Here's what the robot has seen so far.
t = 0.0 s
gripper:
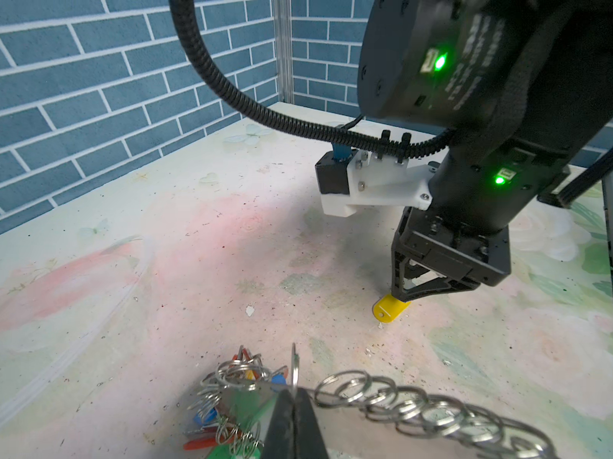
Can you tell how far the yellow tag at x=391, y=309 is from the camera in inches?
10.5 inches.

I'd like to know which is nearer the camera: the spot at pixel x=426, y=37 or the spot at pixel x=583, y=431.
The spot at pixel x=426, y=37 is in front.

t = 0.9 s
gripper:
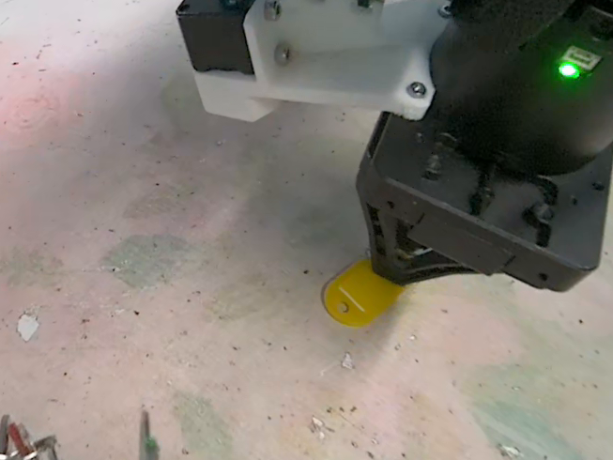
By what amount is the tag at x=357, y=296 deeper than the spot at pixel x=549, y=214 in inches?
By about 3.8 inches.

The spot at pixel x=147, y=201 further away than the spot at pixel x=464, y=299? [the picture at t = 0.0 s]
Yes.

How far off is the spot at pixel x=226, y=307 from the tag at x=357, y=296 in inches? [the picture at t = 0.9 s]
I'd say 2.2 inches.

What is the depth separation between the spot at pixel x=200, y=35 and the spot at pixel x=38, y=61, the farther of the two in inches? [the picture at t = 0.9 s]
Something like 6.5 inches.

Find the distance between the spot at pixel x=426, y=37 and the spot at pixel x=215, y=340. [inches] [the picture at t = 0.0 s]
My estimate is 10.3 inches.

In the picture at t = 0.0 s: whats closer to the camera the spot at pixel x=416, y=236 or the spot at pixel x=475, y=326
It looks like the spot at pixel x=416, y=236 is nearer.

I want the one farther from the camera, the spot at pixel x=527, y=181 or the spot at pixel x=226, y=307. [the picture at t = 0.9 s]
The spot at pixel x=226, y=307 is farther.

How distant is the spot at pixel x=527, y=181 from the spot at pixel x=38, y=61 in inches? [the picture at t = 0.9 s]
About 12.0 inches apart.

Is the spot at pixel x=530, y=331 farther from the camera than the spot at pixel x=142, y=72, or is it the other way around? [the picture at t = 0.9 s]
The spot at pixel x=142, y=72 lies farther out.

